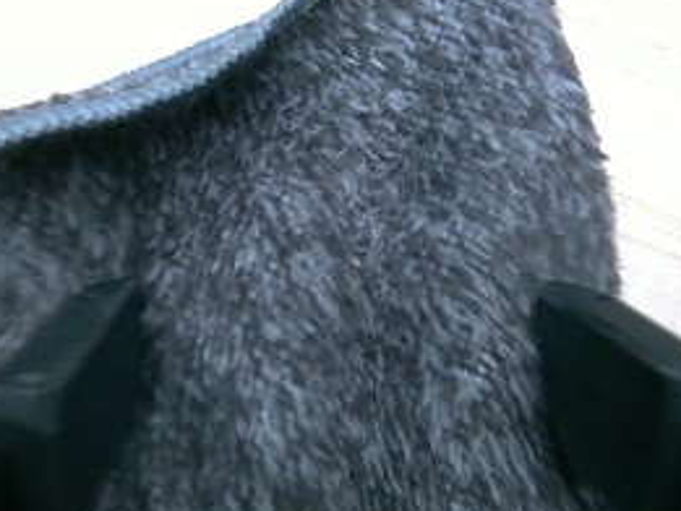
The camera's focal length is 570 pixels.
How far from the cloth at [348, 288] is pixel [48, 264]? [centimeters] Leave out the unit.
4.8
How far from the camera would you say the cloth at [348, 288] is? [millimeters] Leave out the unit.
88
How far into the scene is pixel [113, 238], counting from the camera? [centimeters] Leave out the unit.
8.9
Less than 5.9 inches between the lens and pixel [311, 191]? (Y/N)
Y
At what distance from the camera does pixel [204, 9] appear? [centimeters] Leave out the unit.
13.1
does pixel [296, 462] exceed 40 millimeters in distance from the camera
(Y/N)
Y
